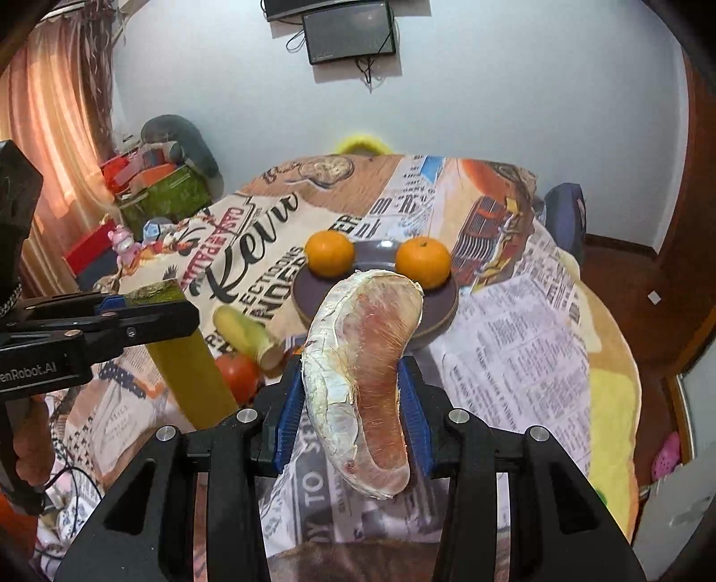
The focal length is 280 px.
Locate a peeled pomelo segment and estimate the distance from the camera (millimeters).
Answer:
[362, 381], 111 millimeters

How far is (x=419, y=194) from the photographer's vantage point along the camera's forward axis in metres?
0.489

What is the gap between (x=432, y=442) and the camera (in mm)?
68

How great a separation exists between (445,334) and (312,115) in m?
1.338

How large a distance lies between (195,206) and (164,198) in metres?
0.253

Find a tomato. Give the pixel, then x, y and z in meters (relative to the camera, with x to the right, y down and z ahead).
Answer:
(236, 376), at (-0.099, 0.070, 0.221)

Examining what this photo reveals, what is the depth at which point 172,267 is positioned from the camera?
397 mm

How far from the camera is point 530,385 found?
212mm

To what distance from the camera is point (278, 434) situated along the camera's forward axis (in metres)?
0.072

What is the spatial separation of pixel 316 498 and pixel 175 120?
1.790 m

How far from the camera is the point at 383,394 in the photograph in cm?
11.4

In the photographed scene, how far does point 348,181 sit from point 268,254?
26.5 cm

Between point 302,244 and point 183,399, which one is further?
point 302,244

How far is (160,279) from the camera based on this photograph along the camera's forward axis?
38.2cm

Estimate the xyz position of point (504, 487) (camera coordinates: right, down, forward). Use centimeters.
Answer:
(11.9, 14.7, 15.1)

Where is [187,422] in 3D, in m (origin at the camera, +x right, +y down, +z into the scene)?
(-0.154, 0.120, 0.211)

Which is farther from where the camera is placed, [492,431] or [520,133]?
[520,133]

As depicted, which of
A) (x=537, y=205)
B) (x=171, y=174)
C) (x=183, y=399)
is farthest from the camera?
(x=171, y=174)

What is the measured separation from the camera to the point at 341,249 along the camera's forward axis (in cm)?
33.2
